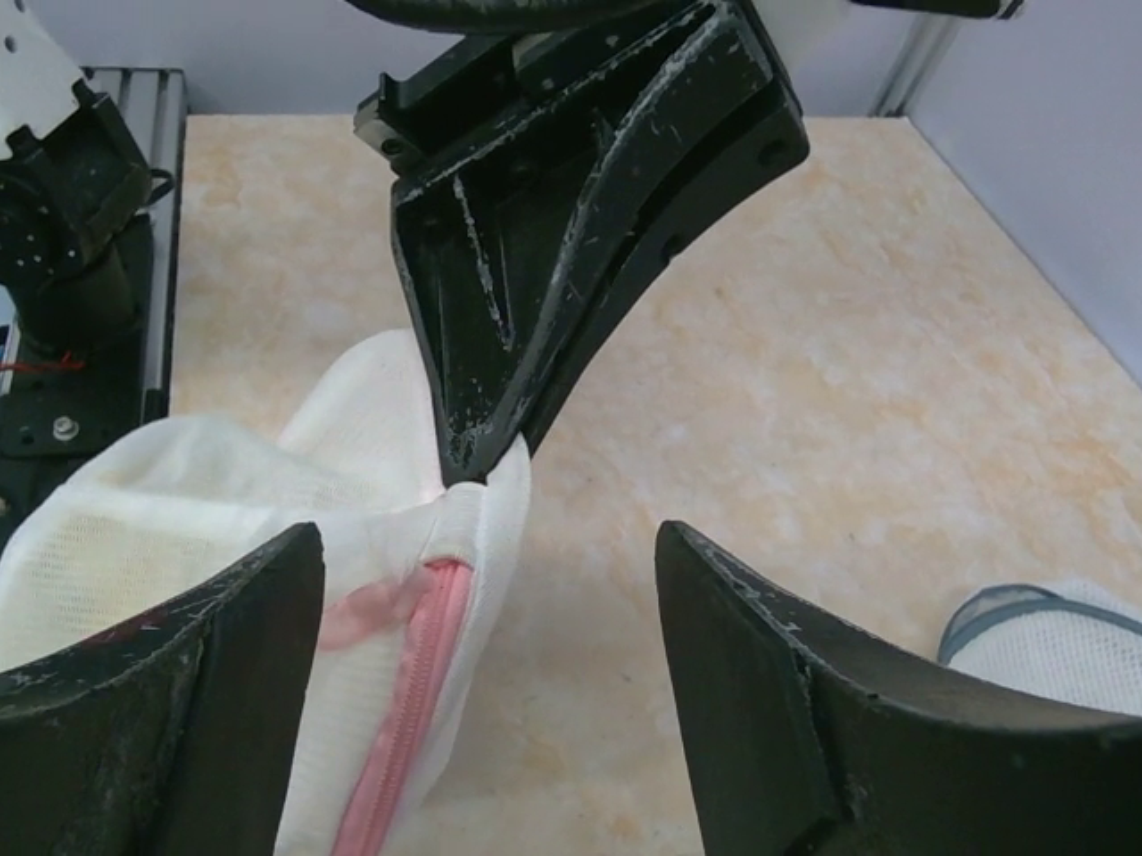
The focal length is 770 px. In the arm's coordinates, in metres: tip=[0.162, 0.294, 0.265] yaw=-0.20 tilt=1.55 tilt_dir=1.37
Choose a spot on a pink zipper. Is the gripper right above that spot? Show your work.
Pink zipper: pixel (445, 592)
Spot straight below the gripper: (477, 587)
Gap right in the picture ≈ -0.007 m
Gap up in the picture ≈ 0.000 m
Picture right, in the arm's axes = (cos(yaw), sin(yaw)) = (cos(-0.20), sin(-0.20)) = (0.980, -0.199)
Picture up, in the arm's axes = (-sin(yaw), cos(yaw)) = (0.199, 0.980)
Move = gap right × picture right + gap up × picture up = -0.007 × (0.980, -0.199) + 0.000 × (0.199, 0.980) = (-0.007, 0.001) m
Target = tip + move = (0.162, 0.294) + (-0.007, 0.001) = (0.155, 0.295) m
Distance to move = √((-0.007)² + 0.001²) = 0.007 m
Lined up (within 0.02 m)? 0.007 < 0.02, so yes
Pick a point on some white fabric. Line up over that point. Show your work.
White fabric: pixel (134, 543)
Spot straight below the gripper: (477, 587)
Gap right in the picture ≈ -0.089 m
Gap up in the picture ≈ 0.030 m
Picture right, in the arm's axes = (cos(yaw), sin(yaw)) = (cos(-0.20), sin(-0.20)) = (0.980, -0.199)
Picture up, in the arm's axes = (-sin(yaw), cos(yaw)) = (0.199, 0.980)
Move = gap right × picture right + gap up × picture up = -0.089 × (0.980, -0.199) + 0.030 × (0.199, 0.980) = (-0.081, 0.047) m
Target = tip + move = (0.162, 0.294) + (-0.081, 0.047) = (0.081, 0.341) m
Distance to move = √((-0.081)² + 0.047²) = 0.094 m
Lined up already (within 0.02 m)? 0.094 ≥ 0.02, so no
